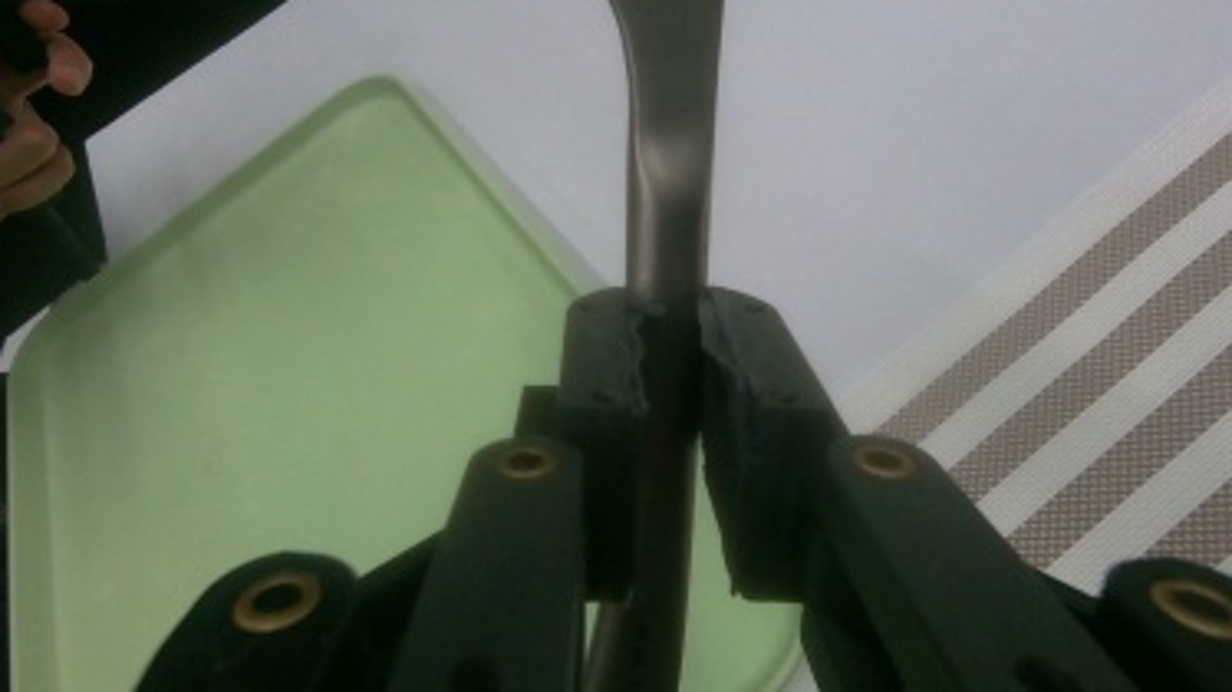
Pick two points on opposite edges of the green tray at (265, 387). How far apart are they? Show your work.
Actual span ≈ 26.7 cm
Opposite edges: (13, 592), (519, 212)
Apparent span = √((519 - 13)² + (592 - 212)²) = 633 px
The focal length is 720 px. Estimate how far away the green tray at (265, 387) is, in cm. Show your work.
Depth = focal length · actual span / apparent span = 720 · 26.7 / 633 = 30.4 cm
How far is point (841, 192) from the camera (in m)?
0.276
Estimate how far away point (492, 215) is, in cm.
33.0
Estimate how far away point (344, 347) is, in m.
0.320
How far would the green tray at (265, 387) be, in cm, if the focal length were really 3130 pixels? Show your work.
Depth = focal length · actual span / apparent span = 3130 · 26.7 / 633 = 132.0 cm
